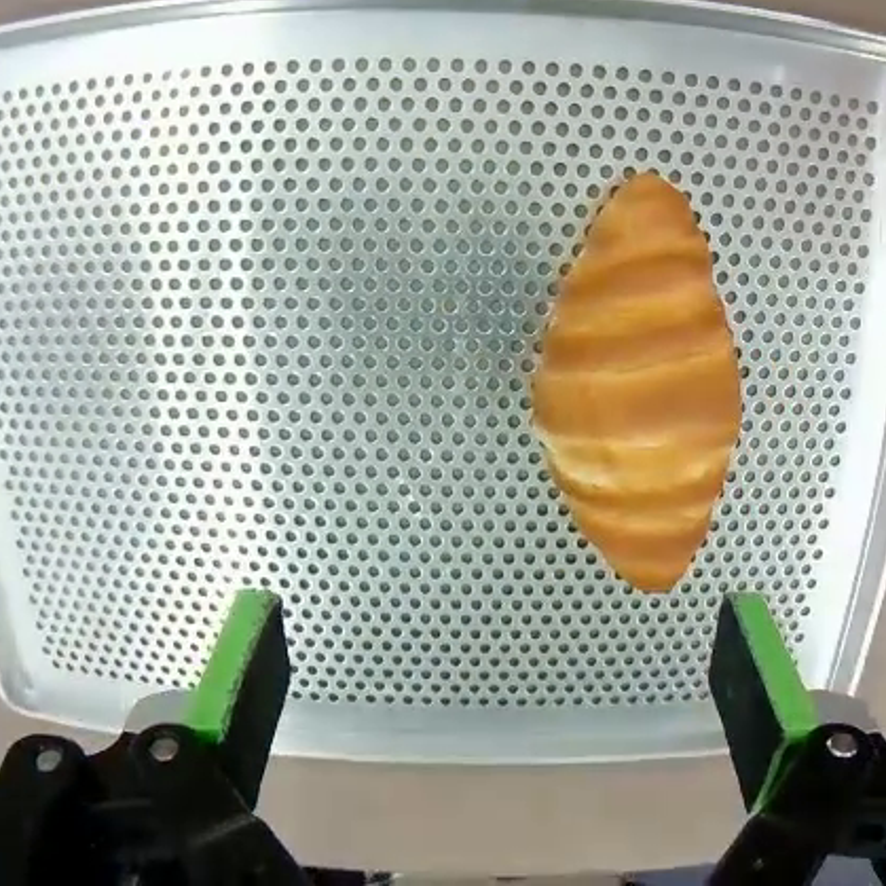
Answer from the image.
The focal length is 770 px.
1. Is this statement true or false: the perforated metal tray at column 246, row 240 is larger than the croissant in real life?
True.
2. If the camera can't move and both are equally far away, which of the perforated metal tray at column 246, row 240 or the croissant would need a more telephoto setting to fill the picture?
The croissant.
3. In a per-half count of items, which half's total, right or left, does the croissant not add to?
Left.
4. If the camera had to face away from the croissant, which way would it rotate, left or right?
Left.
